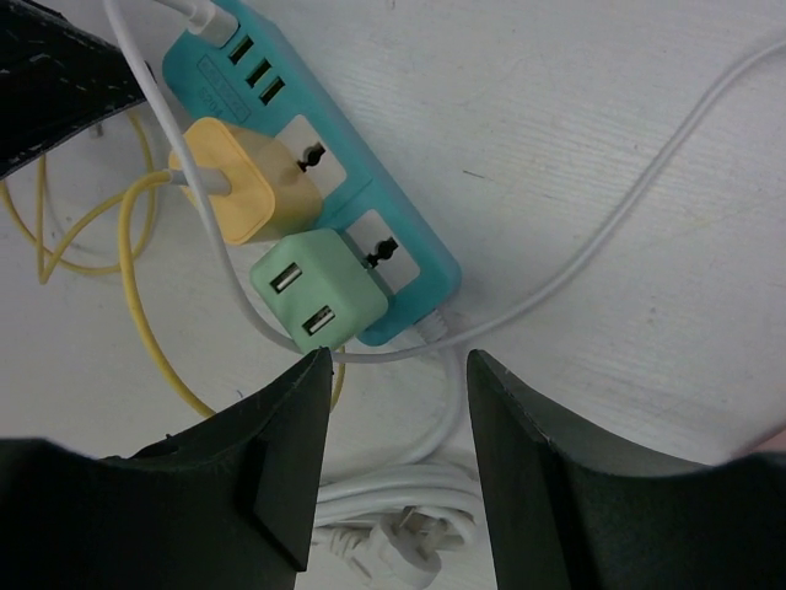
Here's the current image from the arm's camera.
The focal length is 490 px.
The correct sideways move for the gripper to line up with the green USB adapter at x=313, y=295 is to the left.
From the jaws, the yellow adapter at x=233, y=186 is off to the left as seen in the photo.
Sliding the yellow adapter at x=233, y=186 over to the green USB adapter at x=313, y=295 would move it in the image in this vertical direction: down.
